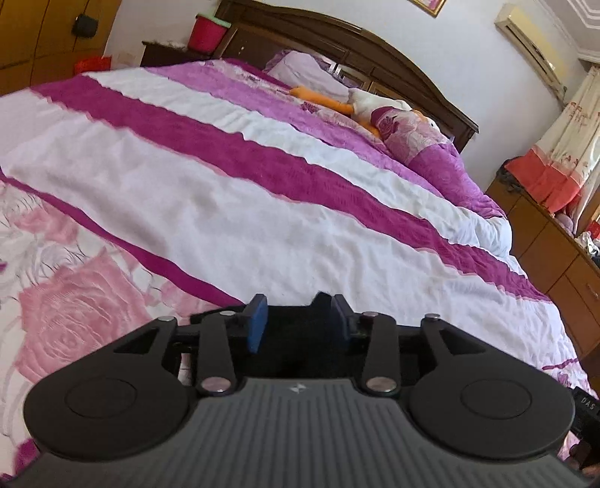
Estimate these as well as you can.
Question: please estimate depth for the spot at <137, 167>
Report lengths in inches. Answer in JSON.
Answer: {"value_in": 11.0}

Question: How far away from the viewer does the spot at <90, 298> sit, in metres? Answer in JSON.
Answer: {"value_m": 0.151}

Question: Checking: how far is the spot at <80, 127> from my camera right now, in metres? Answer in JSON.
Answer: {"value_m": 0.298}

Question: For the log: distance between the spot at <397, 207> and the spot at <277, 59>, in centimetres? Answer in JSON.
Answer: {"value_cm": 143.7}

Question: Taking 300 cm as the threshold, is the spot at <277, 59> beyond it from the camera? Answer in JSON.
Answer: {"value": false}

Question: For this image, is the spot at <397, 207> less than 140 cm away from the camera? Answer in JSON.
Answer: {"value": true}

